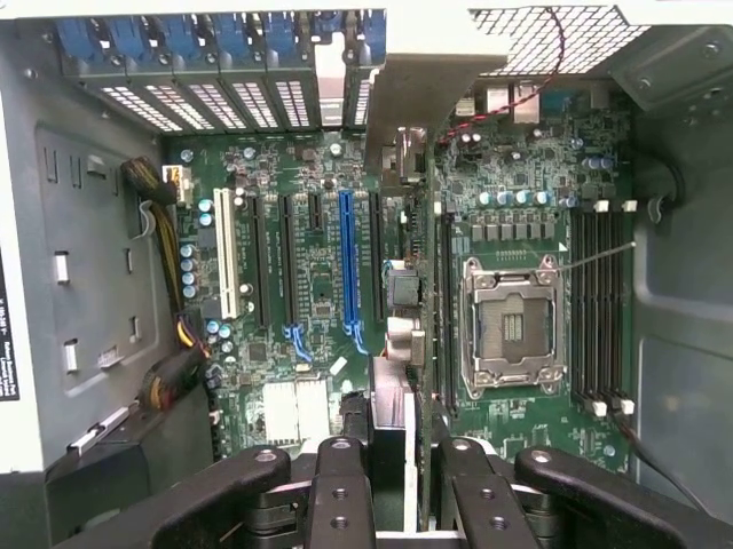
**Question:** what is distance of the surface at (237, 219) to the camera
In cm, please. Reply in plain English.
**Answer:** The surface at (237, 219) sits about 30.3 cm away.

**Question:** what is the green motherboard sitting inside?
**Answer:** a metal computer case

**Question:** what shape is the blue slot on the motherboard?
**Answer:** long, thin and straight

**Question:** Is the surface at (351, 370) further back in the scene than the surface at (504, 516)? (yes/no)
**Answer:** yes

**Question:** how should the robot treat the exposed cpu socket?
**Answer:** avoid touching its contacts

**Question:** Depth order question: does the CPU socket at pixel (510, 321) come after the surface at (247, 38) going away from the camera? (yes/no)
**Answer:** yes

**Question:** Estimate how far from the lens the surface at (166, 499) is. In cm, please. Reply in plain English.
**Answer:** 8.3 cm or so.

